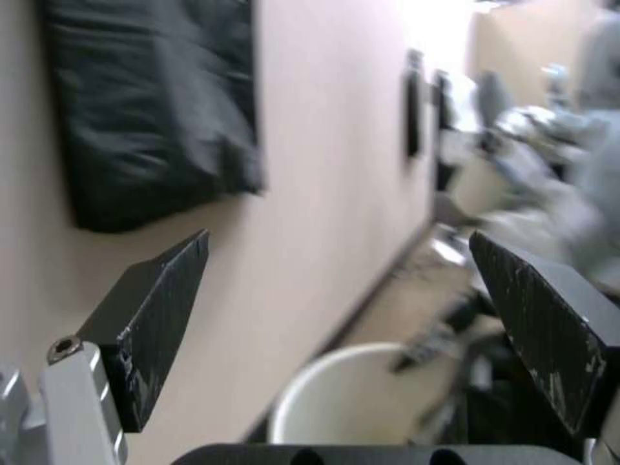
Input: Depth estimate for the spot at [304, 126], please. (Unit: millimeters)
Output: about 763 millimeters
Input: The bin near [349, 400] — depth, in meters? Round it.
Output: about 0.37 meters
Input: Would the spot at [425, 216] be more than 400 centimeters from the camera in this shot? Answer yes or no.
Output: no
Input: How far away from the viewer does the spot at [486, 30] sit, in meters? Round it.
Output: about 1.95 meters
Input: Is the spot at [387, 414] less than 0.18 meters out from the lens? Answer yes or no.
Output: no
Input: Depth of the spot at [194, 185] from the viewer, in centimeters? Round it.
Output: about 39 centimeters
